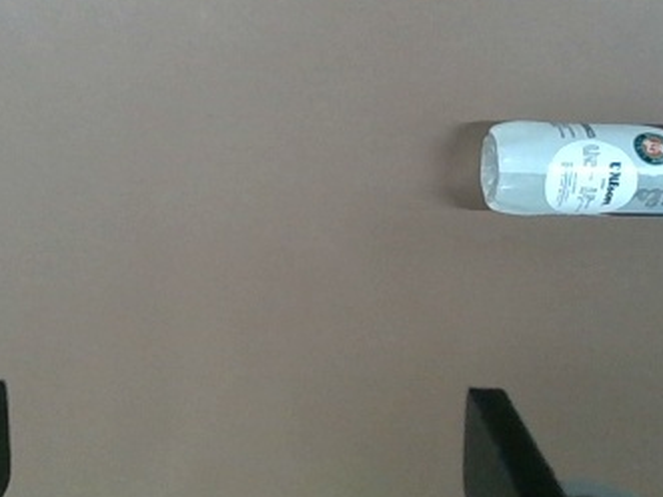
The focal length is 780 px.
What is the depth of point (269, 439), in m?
0.710
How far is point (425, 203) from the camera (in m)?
0.669
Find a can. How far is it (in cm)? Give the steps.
Position in the image: (541, 169)
Edges: (629, 215), (630, 125)
Apparent size = √((630 − 629)² + (215 − 125)²) = 90 px
Real size ≈ 7.0 cm
Depth = focal length × real size ÷ apparent size = 780 × 7.0 ÷ 90 = 60.7 cm
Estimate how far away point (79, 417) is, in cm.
71.1
